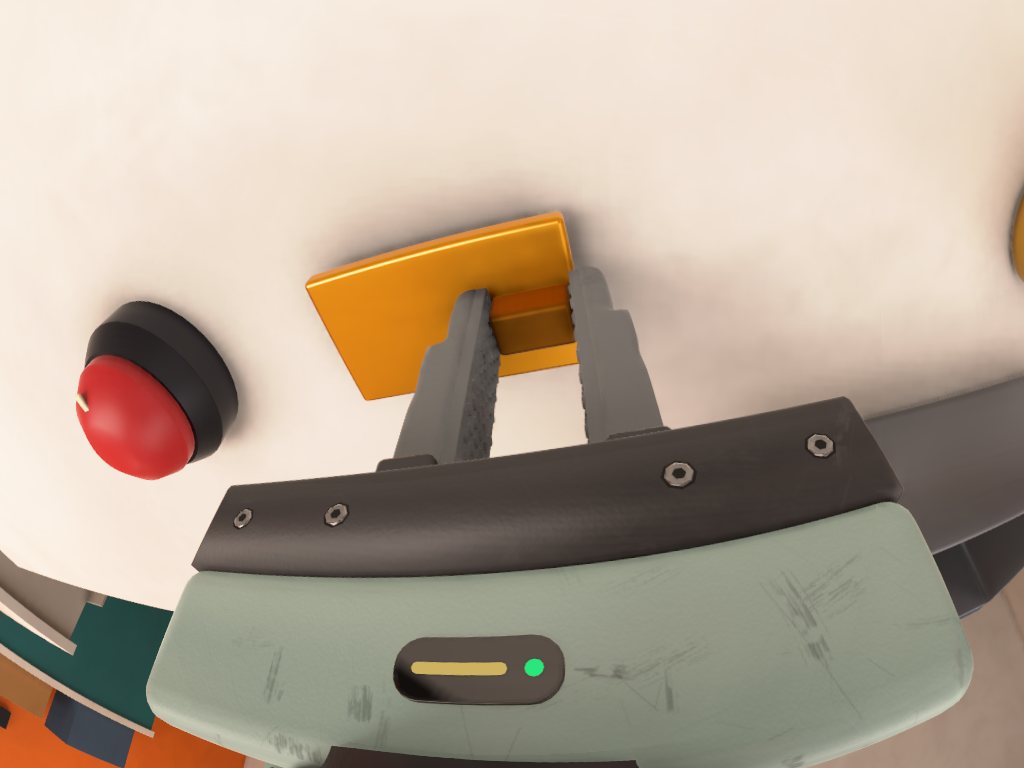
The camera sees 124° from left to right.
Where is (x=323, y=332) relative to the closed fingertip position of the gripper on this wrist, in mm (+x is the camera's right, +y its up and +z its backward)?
(-84, -4, -32)

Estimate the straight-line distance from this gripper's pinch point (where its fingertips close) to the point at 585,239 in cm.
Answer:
3.0

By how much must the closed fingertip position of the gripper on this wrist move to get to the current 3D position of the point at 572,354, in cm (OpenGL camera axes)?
(1.4, -1.5, -1.2)

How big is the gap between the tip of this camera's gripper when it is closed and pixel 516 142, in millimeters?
53

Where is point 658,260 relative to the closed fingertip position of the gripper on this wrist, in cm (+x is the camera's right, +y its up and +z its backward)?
(4.5, 1.8, -0.7)

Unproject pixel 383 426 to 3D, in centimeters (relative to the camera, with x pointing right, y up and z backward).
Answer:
(-6.0, -2.0, -21.5)

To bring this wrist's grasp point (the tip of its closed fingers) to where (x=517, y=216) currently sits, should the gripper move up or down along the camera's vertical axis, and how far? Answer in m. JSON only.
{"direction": "up", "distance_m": 0.030}

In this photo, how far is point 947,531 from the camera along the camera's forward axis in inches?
5.40

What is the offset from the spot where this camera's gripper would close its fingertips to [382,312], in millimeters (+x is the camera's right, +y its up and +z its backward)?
(-51, -1, -4)

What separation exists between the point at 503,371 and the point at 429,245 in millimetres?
53

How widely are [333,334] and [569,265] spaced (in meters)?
0.086

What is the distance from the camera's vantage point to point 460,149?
0.447ft

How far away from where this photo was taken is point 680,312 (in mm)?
170

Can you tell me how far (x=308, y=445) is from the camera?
0.743 ft

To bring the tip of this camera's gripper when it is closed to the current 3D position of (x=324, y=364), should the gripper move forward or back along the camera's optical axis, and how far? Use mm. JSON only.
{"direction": "forward", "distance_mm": 42}

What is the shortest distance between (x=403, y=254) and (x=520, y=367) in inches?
2.24

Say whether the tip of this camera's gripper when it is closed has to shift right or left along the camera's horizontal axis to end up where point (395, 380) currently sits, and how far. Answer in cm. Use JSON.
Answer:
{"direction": "left", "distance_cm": 5.1}

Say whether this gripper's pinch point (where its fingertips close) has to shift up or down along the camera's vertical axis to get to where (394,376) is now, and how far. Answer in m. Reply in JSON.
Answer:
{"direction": "down", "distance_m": 0.023}

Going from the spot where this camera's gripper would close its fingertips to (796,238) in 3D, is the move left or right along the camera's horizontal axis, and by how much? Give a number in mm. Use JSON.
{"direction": "right", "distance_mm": 98}

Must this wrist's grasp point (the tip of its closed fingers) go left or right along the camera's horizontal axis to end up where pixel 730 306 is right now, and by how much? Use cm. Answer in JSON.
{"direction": "right", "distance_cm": 7.7}
